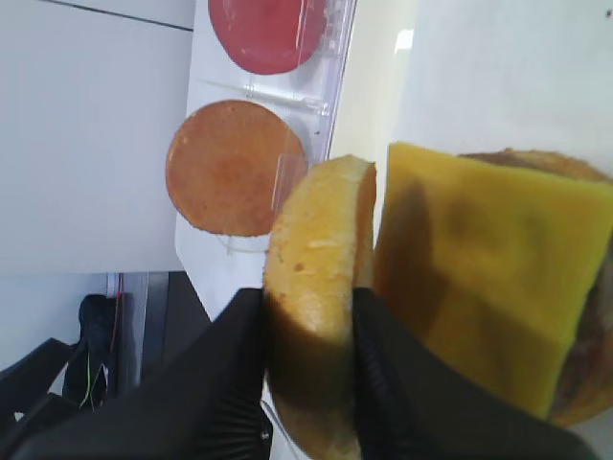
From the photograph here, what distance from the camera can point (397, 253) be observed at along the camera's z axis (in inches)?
7.20

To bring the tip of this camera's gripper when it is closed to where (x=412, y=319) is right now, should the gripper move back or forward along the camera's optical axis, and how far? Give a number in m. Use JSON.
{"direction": "forward", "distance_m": 0.051}

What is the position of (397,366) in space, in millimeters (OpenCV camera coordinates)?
(15, 26, 80)

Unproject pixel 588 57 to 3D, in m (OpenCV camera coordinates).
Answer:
(0.094, -0.053, 0.159)

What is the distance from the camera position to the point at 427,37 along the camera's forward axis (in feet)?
0.755

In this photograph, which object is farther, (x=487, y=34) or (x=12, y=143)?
(x=12, y=143)

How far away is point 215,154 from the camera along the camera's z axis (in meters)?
0.310

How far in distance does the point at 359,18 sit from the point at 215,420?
22.7 cm

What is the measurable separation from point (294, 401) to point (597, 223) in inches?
3.28

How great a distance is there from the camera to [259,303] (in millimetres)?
109

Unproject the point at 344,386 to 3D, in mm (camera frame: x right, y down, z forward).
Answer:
(8, 39, 108)

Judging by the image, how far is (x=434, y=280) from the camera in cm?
16.4

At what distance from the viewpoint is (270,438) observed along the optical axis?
0.452m

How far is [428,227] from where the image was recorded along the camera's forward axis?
0.167 m

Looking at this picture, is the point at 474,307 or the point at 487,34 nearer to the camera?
the point at 474,307

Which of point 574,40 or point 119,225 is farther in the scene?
point 119,225

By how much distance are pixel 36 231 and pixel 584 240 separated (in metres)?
0.772

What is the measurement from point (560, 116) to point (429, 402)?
0.453ft

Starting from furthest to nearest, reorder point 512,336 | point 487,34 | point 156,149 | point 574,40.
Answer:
point 156,149
point 487,34
point 574,40
point 512,336

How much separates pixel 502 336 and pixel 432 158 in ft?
0.210

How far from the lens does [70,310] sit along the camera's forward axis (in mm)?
1409

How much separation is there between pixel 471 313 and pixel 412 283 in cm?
3.0

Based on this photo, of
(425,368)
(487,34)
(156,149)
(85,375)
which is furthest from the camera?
(85,375)

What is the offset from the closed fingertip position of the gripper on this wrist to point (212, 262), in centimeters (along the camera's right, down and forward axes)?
(-11.9, 3.2, 45.4)

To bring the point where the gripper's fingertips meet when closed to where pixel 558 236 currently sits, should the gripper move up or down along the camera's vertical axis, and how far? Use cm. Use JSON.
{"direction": "up", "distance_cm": 2.0}

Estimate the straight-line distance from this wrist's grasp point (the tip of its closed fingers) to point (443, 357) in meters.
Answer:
0.062

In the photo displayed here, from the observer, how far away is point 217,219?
0.321 m
